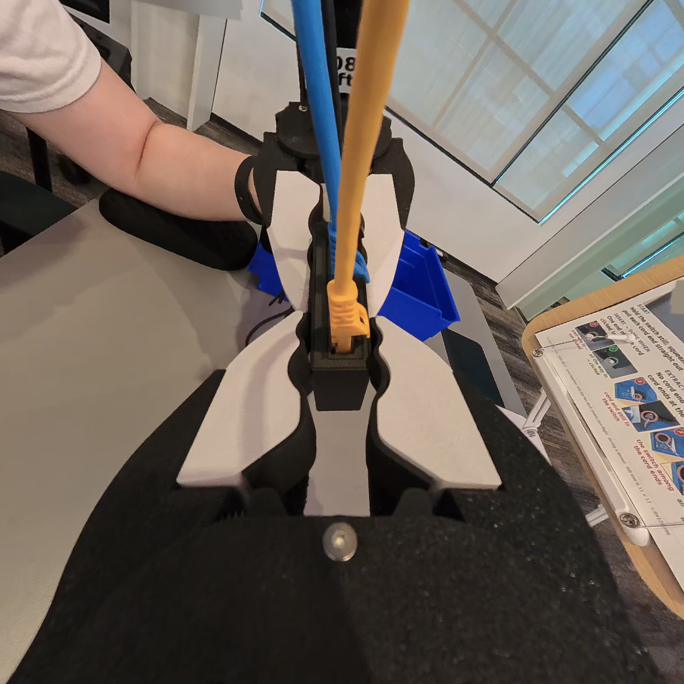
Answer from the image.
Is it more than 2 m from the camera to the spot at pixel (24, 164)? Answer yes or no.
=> No.
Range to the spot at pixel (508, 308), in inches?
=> 125.5 in.
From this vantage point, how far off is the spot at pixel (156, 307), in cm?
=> 30.8 cm.
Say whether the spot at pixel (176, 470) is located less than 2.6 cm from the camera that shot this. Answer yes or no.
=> No.
